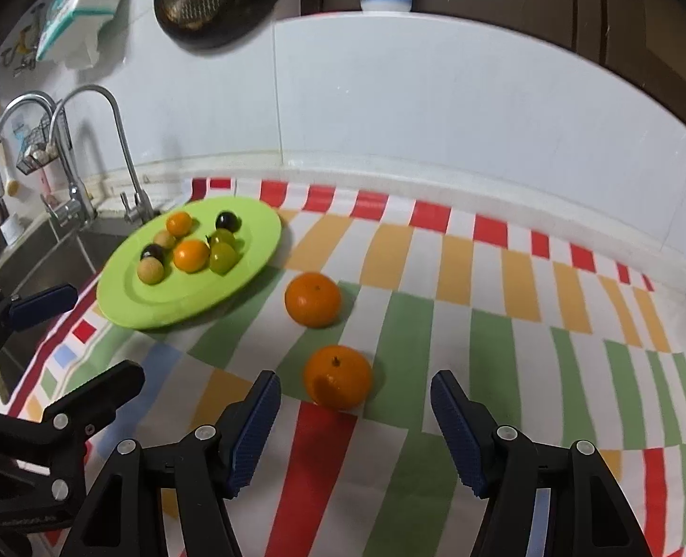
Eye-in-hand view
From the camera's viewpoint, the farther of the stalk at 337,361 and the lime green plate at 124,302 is the lime green plate.
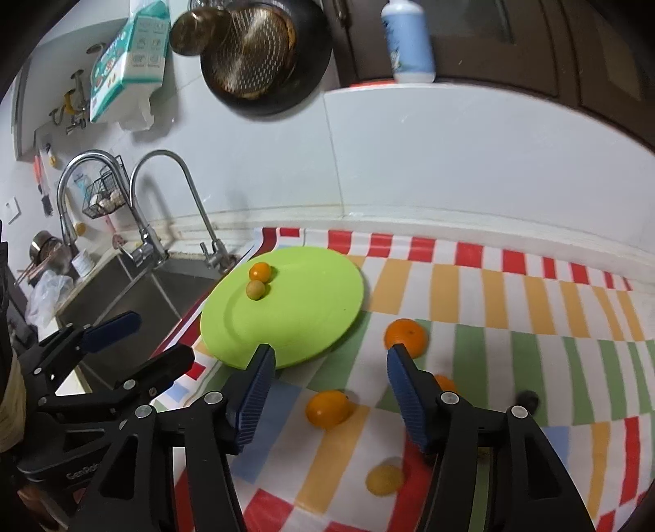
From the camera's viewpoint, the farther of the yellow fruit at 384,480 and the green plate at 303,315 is the green plate.
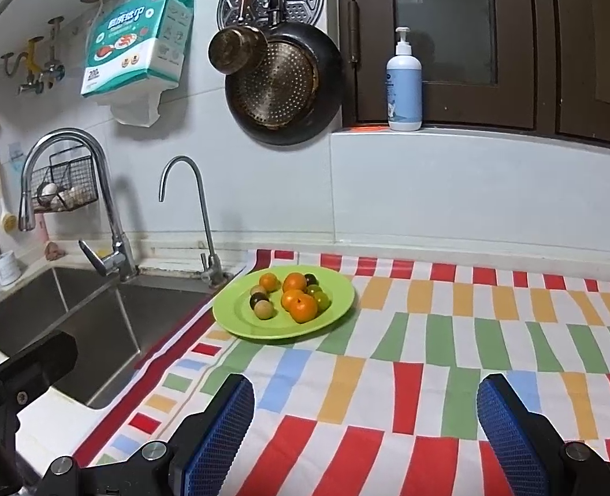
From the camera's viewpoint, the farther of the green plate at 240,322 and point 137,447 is the green plate at 240,322.
